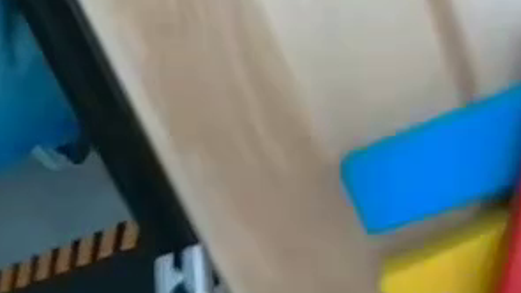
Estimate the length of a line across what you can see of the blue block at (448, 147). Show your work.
Real size ≈ 2.6 cm
Edges: (437, 117), (470, 202)
Size in the image = √((470 - 437)² + (202 - 117)²) = 91 px
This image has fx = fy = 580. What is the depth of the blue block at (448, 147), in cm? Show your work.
Depth = focal length × real size / size in the image = 580 × 2.6 / 91 = 16.6 cm
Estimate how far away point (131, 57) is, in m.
0.18
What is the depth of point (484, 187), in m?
0.16
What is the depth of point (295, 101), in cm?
17.3
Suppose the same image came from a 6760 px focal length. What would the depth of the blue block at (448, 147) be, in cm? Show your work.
Depth = focal length × real size / size in the image = 6760 × 2.6 / 91 = 193.1 cm
